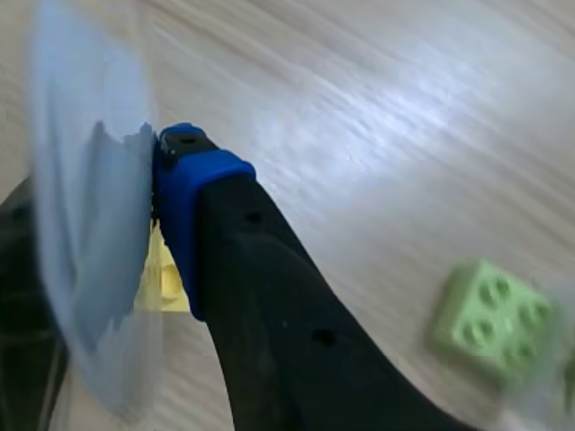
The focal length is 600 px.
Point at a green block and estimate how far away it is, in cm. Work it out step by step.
Position in the image: (494, 321)
Edge pixels: (463, 363), (515, 277)
Apparent size = √((515 - 463)² + (363 - 277)²) = 100 px
Physical size ≈ 4.0 cm
Distance = focal length · physical size / apparent size = 600 · 4.0 / 100 = 24.0 cm
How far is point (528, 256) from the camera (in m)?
0.249
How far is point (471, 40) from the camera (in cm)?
27.4
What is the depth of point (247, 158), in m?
0.249
